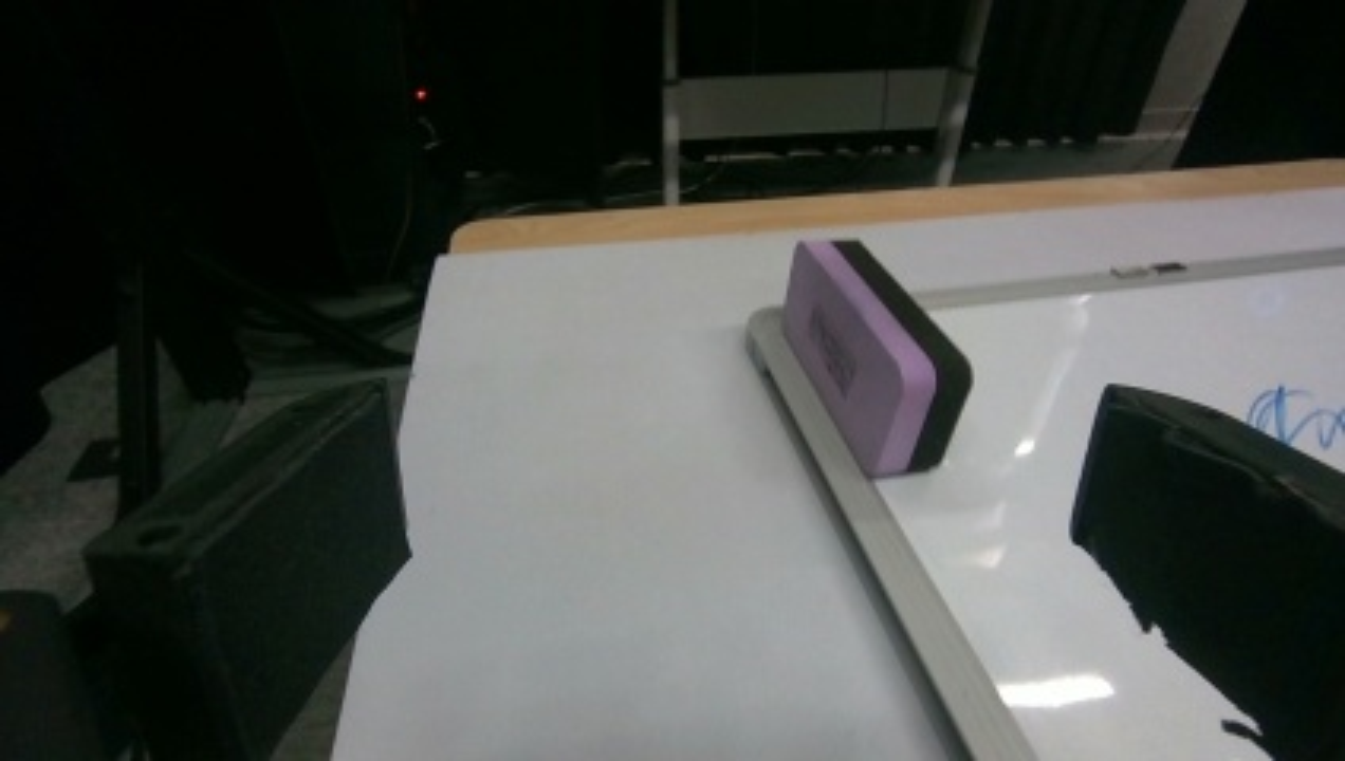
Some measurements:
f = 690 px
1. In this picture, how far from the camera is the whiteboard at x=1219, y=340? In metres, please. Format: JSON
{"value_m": 0.333}
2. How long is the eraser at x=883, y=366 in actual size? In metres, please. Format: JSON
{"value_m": 0.107}
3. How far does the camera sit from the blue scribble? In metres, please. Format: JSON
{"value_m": 0.289}
